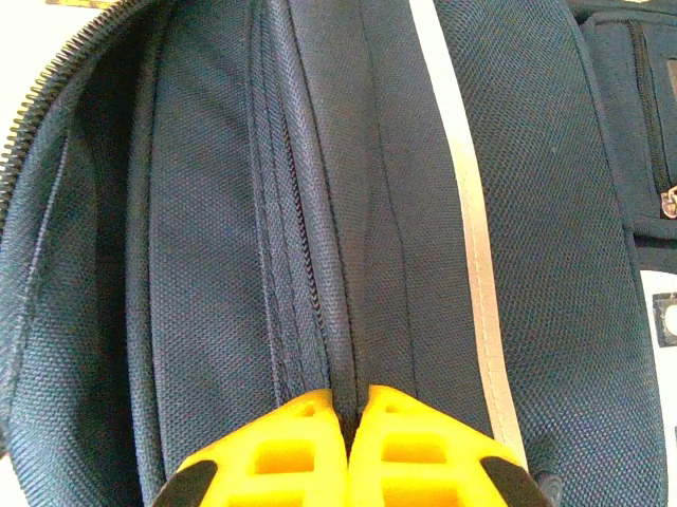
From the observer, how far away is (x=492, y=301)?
0.131 metres

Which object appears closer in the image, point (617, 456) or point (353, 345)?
point (353, 345)

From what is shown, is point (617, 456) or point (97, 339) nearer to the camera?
point (97, 339)

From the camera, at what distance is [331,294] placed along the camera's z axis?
84mm

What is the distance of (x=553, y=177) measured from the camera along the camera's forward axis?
5.81 inches

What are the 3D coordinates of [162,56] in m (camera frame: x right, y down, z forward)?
(-0.054, -0.059, 0.124)

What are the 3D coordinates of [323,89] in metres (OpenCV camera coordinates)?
(-0.004, -0.038, 0.095)

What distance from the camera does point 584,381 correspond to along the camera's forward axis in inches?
5.27

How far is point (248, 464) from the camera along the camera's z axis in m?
0.064

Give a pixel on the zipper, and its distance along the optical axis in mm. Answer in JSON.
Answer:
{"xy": [309, 265], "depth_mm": 89}

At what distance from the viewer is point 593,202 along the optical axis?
153mm

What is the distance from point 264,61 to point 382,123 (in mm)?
45

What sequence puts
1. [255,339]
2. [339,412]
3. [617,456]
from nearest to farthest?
[339,412] → [255,339] → [617,456]

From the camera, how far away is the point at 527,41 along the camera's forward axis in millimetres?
158

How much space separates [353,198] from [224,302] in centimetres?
4.1

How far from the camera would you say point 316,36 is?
0.324ft

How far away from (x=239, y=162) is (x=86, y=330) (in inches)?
2.30

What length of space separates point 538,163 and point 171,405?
138mm
